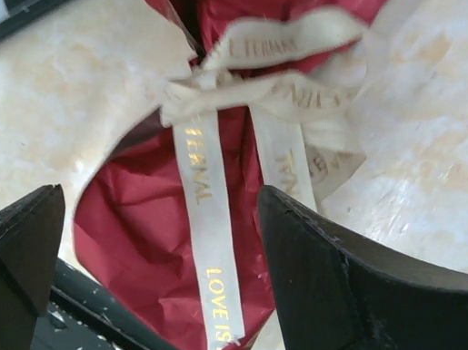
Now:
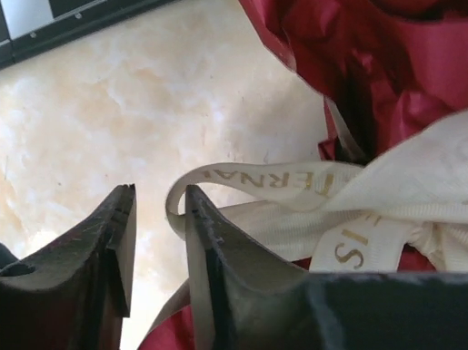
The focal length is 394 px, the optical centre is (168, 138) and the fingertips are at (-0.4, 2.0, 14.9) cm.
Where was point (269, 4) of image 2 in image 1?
out of view
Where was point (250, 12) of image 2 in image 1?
out of view
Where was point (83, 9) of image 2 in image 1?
[29, 5]
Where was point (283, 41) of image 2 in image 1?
out of view
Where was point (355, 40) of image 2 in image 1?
out of view
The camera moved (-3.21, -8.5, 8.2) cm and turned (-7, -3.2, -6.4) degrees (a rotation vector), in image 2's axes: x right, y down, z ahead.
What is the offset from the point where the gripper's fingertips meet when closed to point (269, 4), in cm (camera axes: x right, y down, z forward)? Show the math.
Same point in image 1: out of view, so can't triangulate
Depth ≈ 15.4 cm
Right of the camera = (x − centre x) × depth / focal length = (269 − 168) × 15.4 / 394 = 3.9 cm
Down from the camera = (y − centre y) × depth / focal length = (4 − 138) × 15.4 / 394 = -5.2 cm
Offset = (right, down, depth) − fingertips = (3.9, -5.2, 15.4) − (-0.4, 2.0, 14.9) = (4.3, -7.2, 0.5) cm
Between the fingers? no
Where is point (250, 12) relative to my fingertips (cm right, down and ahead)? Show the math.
Same point in image 1: out of view, so can't triangulate
Depth ≈ 16.4 cm
Right of the camera = (x − centre x) × depth / focal length = (250 − 168) × 16.4 / 394 = 3.4 cm
Down from the camera = (y − centre y) × depth / focal length = (12 − 138) × 16.4 / 394 = -5.2 cm
Offset = (right, down, depth) − fingertips = (3.4, -5.2, 16.4) − (-0.4, 2.0, 14.9) = (3.8, -7.2, 1.5) cm
Between the fingers? no
